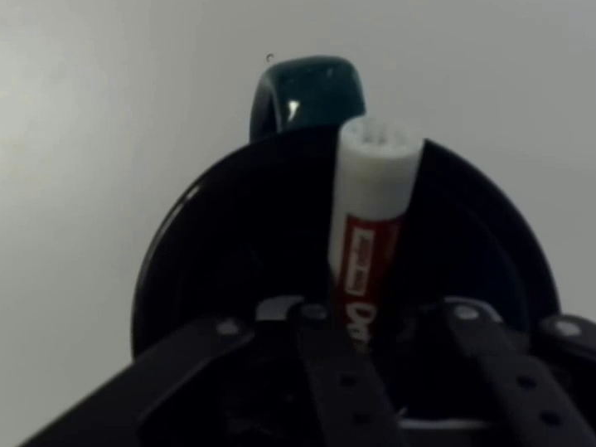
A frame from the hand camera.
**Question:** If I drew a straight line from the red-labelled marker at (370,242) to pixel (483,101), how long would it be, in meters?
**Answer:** ~0.152 m

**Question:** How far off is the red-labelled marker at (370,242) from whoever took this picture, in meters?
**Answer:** ~0.138 m

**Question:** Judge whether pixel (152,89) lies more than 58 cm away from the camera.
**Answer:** No

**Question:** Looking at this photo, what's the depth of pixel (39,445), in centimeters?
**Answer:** ~8.6 cm

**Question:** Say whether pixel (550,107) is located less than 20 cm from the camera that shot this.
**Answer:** No

